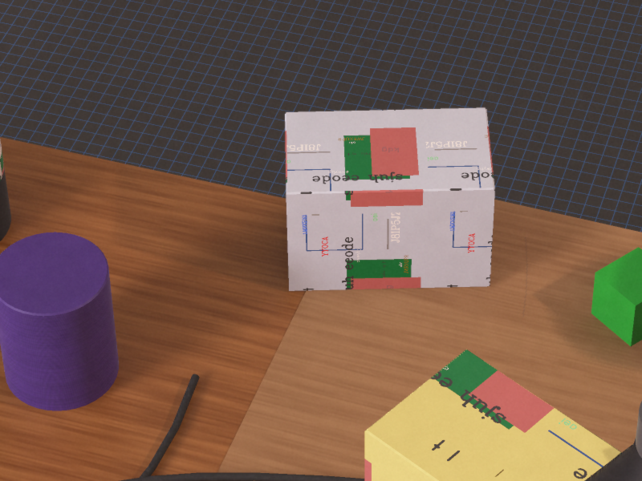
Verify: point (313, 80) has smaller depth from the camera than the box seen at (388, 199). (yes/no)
no
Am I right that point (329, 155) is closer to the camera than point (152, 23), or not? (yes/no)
yes
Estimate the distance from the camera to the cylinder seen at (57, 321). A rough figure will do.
1.2 metres
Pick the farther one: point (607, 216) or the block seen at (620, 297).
point (607, 216)
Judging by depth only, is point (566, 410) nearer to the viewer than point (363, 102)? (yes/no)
yes
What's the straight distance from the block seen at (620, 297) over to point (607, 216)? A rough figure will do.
1.3 metres
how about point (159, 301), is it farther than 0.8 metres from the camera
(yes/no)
yes
